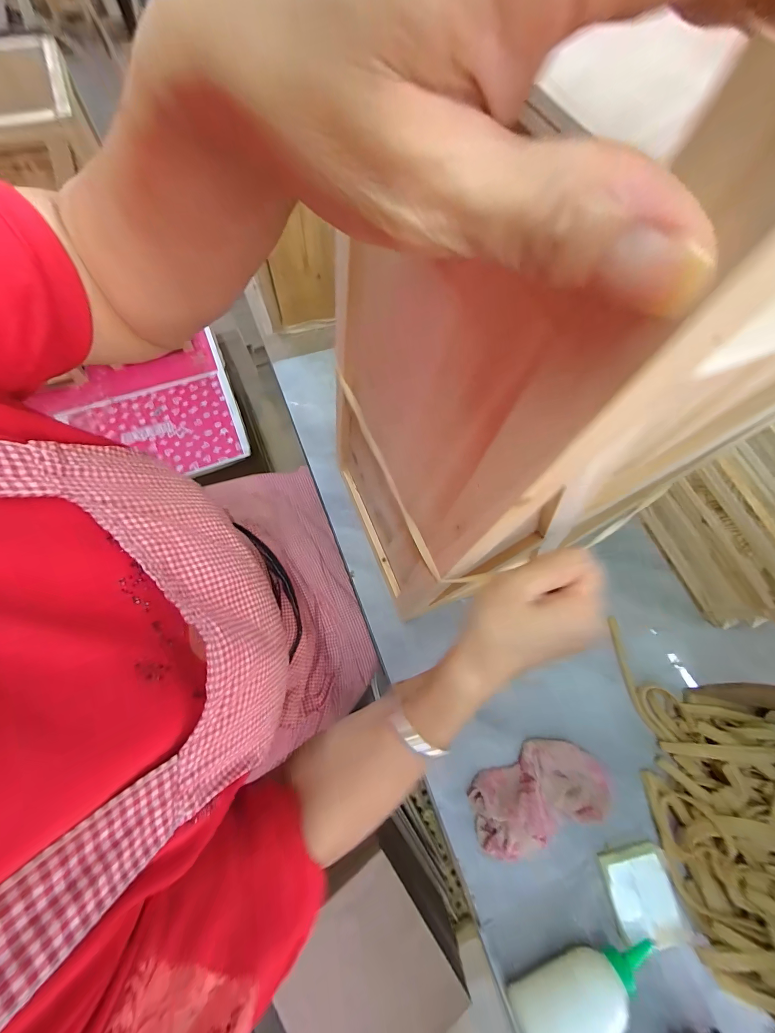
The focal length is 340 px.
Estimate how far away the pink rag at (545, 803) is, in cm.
38.3
